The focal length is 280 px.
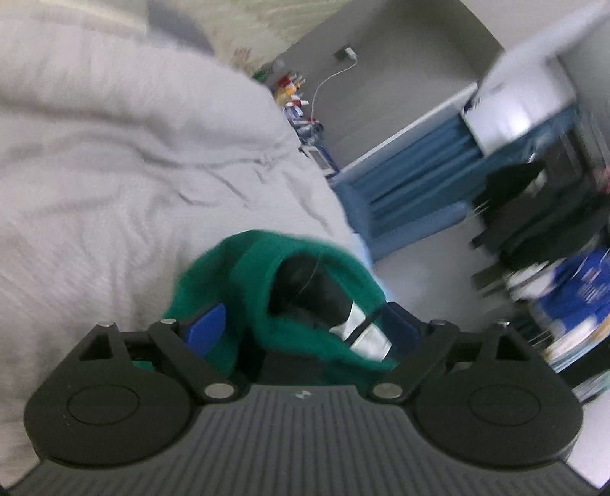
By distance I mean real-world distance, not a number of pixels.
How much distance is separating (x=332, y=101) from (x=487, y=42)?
30.42 inches

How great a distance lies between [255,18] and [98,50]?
58.5 centimetres

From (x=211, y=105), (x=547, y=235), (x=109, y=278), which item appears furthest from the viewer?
(x=547, y=235)

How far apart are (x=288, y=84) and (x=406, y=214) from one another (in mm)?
1348

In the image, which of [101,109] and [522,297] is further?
[522,297]

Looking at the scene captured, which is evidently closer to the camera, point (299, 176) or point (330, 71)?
point (299, 176)

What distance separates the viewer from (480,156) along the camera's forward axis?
174.8cm

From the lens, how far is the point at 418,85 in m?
1.096

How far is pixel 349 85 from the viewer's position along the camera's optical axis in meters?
1.197

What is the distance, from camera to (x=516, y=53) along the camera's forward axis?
2.104 feet

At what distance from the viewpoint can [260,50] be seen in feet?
2.470

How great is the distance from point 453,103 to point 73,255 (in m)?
1.452

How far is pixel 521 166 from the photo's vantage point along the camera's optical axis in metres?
1.377

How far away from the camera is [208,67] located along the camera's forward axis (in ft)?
1.107

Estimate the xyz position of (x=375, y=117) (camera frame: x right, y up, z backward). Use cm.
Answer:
(32.0, 56.1, -121.2)

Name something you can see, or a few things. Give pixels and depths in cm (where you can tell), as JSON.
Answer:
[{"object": "grey duvet", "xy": [114, 183], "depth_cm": 23.1}, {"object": "green garment", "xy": [266, 275]}]

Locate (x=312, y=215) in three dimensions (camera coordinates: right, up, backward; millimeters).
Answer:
(12, 47, -572)

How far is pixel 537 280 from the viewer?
127.9 cm
